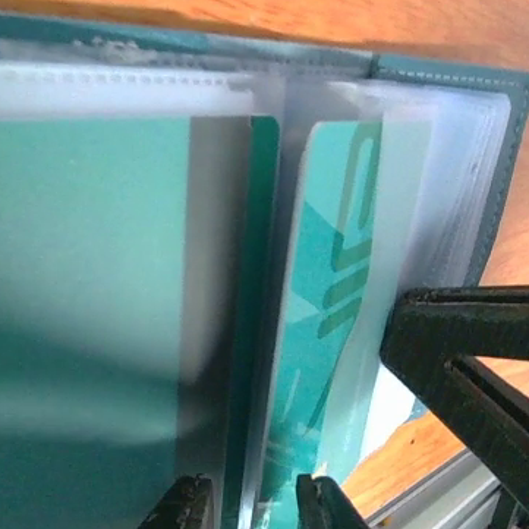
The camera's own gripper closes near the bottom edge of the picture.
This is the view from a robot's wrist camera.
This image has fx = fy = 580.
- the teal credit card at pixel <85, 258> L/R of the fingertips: Left.
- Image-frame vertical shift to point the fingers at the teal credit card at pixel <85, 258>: Up.
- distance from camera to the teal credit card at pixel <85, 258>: 7.3 centimeters.
